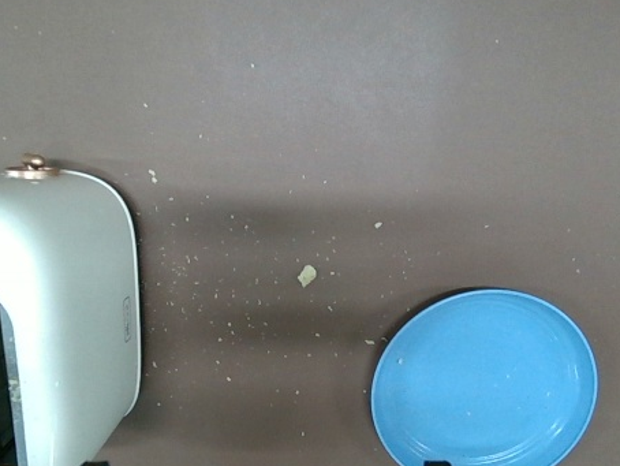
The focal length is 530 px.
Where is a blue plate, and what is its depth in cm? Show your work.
Pixel: (484, 388)
Edge pixels: (380, 360), (591, 417)
Apparent size = √((591 − 380)² + (417 − 360)²) = 219 px
True size ≈ 19.3 cm
Distance = focal length × true size / apparent size = 530 × 19.3 / 219 = 46.7 cm
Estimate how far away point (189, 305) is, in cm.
47.4
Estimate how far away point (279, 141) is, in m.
0.435
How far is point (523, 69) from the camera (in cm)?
41.5
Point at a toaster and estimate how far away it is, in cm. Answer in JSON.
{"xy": [19, 258], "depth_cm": 30.3}
